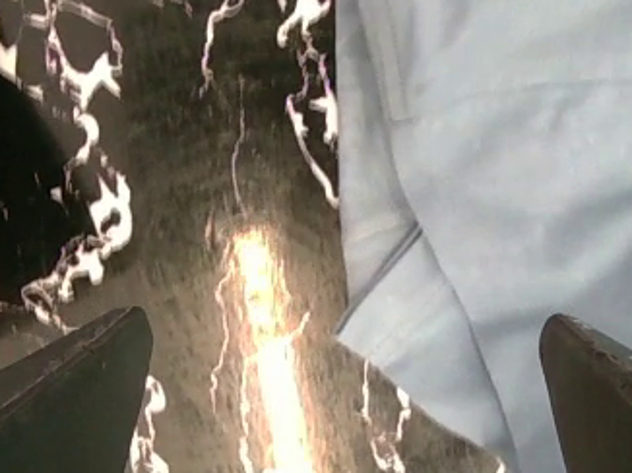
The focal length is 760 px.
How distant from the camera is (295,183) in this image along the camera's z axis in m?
0.285

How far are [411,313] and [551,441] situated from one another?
0.220 ft

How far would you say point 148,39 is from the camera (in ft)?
0.918

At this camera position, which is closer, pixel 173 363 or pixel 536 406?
pixel 536 406

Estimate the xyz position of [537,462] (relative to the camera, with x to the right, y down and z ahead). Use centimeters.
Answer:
(7.4, 7.5, 24.8)

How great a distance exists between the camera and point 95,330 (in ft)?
0.426

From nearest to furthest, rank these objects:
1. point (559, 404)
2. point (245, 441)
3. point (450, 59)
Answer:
point (559, 404)
point (450, 59)
point (245, 441)

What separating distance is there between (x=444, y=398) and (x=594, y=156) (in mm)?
104

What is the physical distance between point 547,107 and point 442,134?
0.124ft

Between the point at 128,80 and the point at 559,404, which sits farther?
the point at 128,80

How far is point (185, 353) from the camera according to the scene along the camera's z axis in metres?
0.301

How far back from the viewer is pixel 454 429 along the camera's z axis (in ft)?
0.909

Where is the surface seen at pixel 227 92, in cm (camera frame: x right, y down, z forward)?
(-3.2, -5.3, 28.1)

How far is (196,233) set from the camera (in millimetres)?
292

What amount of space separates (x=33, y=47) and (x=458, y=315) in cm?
18.7

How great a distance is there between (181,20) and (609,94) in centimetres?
15.5

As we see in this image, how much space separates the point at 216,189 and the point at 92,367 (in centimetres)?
17.2

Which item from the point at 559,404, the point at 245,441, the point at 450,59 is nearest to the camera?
the point at 559,404

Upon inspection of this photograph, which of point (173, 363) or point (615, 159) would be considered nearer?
point (615, 159)

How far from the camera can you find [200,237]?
11.49 inches

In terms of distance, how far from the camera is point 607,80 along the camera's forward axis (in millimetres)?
257

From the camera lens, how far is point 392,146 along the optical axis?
26.9cm

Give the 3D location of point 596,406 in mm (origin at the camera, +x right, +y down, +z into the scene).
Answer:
(45, 27, 118)
